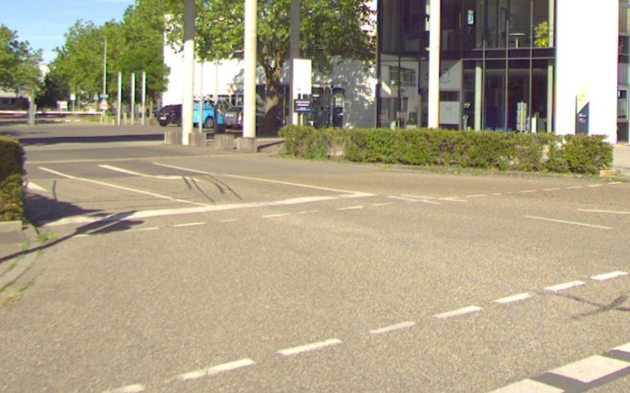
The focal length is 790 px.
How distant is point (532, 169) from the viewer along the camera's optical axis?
711 inches

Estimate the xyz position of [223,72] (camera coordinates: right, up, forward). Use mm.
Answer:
(-7044, 9188, 60788)

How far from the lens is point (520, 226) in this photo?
396 inches

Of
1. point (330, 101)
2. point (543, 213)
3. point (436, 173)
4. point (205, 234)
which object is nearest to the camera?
point (205, 234)

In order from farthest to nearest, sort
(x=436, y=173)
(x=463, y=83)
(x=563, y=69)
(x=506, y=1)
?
(x=463, y=83) > (x=506, y=1) > (x=563, y=69) > (x=436, y=173)

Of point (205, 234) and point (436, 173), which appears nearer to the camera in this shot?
point (205, 234)

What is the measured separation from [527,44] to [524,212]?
2607 centimetres

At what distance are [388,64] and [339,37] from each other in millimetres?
4148

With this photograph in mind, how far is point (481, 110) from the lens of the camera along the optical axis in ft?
124

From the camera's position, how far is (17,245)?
8.99m

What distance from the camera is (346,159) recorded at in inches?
849

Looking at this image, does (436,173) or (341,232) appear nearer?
(341,232)

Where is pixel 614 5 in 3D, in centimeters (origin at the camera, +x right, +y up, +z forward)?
(1436, 877, 3673)

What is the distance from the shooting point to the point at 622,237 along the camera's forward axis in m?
9.06

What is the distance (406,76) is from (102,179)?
2844 centimetres

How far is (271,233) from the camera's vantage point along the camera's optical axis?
968 centimetres

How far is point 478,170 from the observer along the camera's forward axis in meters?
18.7

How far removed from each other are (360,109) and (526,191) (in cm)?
3958

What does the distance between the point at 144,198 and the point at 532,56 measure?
25995 millimetres

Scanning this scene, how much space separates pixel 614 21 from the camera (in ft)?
121

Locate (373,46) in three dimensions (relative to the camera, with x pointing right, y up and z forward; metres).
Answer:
(3.30, 8.07, 43.78)

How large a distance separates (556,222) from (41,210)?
7375mm

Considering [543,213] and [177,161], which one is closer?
[543,213]
